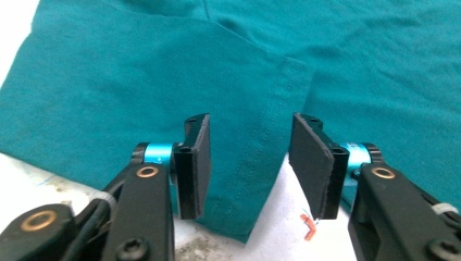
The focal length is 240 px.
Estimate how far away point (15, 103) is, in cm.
11.9
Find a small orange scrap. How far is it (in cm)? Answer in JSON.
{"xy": [304, 219], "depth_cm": 10.9}
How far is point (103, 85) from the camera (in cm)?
13.0
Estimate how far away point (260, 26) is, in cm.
15.6
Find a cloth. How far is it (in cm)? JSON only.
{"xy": [119, 71], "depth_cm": 13.5}
